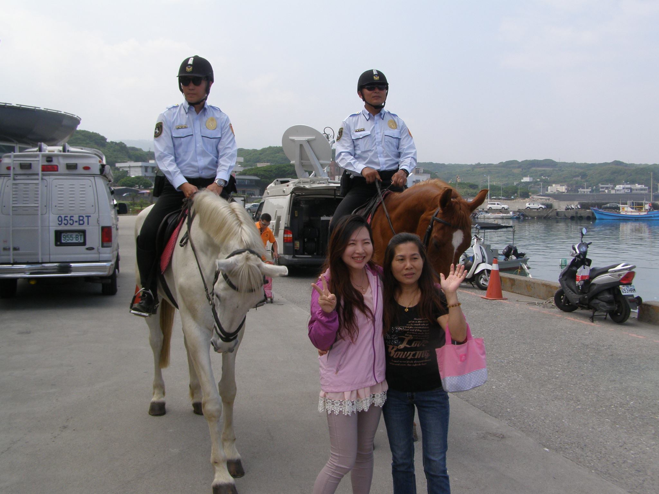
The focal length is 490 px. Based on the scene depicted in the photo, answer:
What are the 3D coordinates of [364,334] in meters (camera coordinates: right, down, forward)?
(0.19, 0.49, 2.74)

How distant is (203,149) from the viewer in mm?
4574

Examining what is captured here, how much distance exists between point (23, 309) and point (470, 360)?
948 centimetres

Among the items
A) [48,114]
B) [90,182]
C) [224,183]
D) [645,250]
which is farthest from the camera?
[645,250]

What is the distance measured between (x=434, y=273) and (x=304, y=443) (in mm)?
1838

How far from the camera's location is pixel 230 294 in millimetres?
3037

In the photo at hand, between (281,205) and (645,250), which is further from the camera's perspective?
(645,250)

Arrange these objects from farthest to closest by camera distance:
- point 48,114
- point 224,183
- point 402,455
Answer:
point 48,114 → point 224,183 → point 402,455

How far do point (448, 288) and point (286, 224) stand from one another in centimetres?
1249

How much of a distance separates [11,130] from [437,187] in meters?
14.1

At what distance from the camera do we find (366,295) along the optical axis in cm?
282

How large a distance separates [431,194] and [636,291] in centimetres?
1341

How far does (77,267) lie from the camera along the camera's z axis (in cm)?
975

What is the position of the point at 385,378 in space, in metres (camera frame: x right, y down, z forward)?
(0.32, 0.75, 2.82)

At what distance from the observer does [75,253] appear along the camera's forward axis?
9.84 meters

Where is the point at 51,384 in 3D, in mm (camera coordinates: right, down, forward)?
(-3010, 1488, 5352)

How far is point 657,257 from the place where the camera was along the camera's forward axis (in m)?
23.7

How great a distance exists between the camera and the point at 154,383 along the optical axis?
4.75m

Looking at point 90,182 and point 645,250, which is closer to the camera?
point 90,182

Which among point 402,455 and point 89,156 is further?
point 89,156

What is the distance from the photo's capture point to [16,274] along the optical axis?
9367mm

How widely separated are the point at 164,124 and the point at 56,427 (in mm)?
2824

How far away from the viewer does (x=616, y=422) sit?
4488 millimetres
